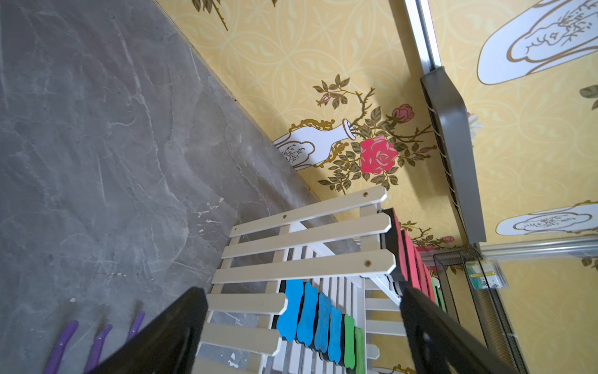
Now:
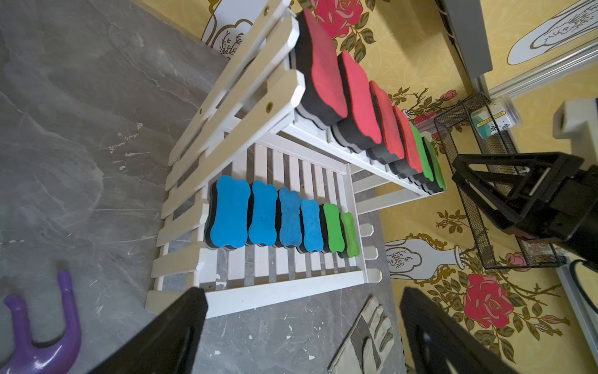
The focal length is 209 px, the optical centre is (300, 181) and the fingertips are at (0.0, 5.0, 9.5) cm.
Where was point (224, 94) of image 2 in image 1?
[311, 219]
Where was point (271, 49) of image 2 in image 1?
[368, 224]
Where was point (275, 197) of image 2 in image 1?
[316, 300]
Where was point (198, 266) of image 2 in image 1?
[273, 353]
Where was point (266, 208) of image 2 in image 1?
[310, 308]
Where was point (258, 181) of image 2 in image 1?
[308, 283]
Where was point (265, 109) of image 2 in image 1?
[364, 263]
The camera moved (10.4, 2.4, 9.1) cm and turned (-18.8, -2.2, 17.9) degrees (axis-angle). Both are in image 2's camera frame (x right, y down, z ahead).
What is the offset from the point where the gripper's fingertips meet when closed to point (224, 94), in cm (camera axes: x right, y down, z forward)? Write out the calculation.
Match in image 1: (311, 219)
Lens distortion: small
Without the rotation = (311, 219) rotated by (18.8, 2.2, -17.9) degrees = (319, 144)
Disparity in x = 319 - 224 = 95 px
Pixels from centre = 319 - 300 = 19 px
Depth = (focal length · move right - pixels from centre · move ahead) / disparity = (209 · 10.4 - 19 · 9.1) / 95 = (2173.6 - 172.9) / 95 = 2000.7 / 95 = 21.1 cm
Right of the camera ≈ -7.7 cm
Down from the camera ≈ -8.2 cm
Offset = (right, down, depth) - fingertips = (-7.7, -8.2, 21.1) - (0.0, 5.0, 9.5) = (-7.7, -13.2, 11.6) cm
Would the fingertips close on that exact spot? no
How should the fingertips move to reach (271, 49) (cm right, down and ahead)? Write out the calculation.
Match in image 1: (368, 224)
Lens distortion: small
Without the rotation = (368, 224) rotated by (18.8, 2.2, -17.9) degrees = (377, 131)
Disparity in x = 377 - 271 = 106 px
Pixels from centre = 377 - 300 = 77 px
Depth = (focal length · move right - pixels from centre · move ahead) / disparity = (209 · 10.4 - 77 · 9.1) / 106 = (2173.6 - 700.7) / 106 = 1472.9 / 106 = 13.9 cm
Right of the camera ≈ -1.9 cm
Down from the camera ≈ -8.2 cm
Offset = (right, down, depth) - fingertips = (-1.9, -8.2, 13.9) - (0.0, 5.0, 9.5) = (-1.9, -13.2, 4.4) cm
Would the fingertips close on that exact spot? no
